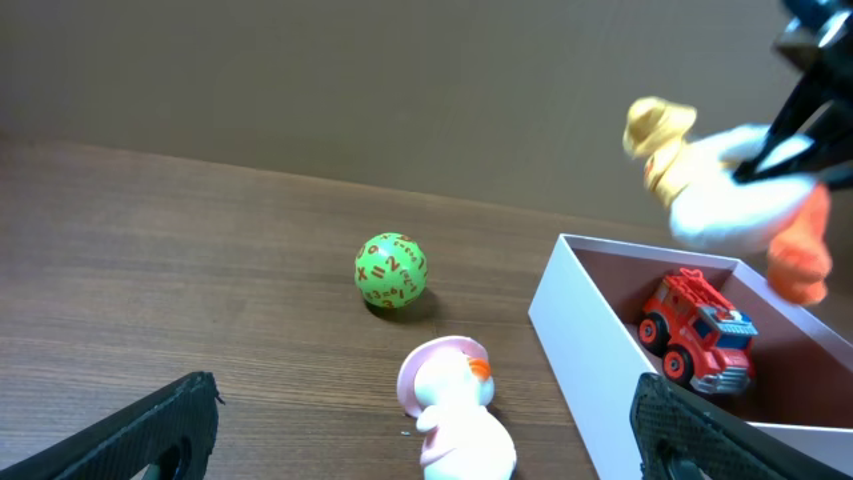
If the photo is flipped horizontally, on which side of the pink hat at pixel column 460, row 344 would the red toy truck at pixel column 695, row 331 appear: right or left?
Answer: left
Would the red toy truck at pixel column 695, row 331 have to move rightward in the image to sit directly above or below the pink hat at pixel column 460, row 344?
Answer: no
